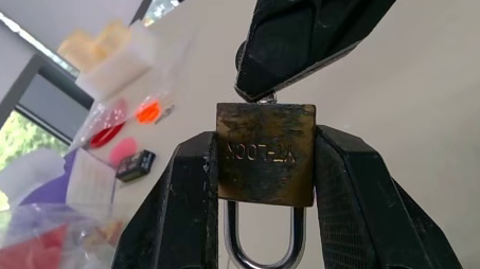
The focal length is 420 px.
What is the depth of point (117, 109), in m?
0.650
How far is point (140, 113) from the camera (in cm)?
57.5
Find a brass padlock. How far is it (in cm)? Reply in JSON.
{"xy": [265, 140], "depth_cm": 9.7}
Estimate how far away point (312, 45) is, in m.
0.098
